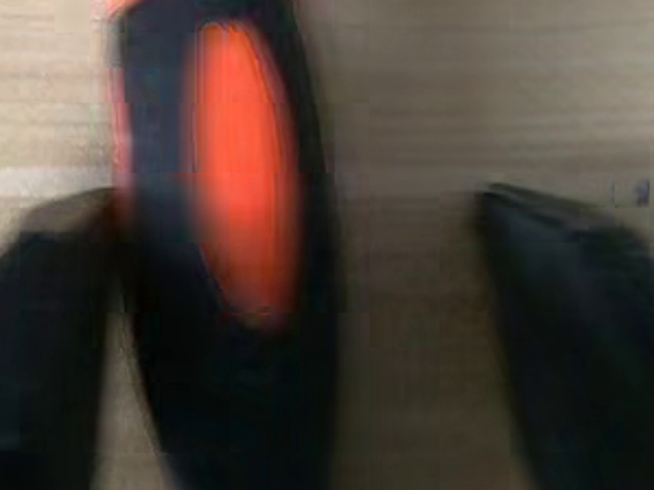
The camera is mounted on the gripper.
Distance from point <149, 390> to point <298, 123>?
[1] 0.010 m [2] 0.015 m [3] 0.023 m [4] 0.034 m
4
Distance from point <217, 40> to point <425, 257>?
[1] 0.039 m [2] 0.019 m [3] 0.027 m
1
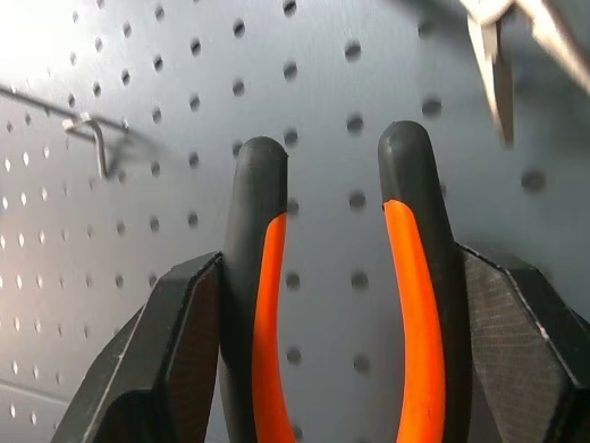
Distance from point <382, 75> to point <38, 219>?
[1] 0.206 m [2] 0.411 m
1
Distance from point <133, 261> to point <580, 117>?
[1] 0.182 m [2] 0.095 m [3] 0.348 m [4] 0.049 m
1
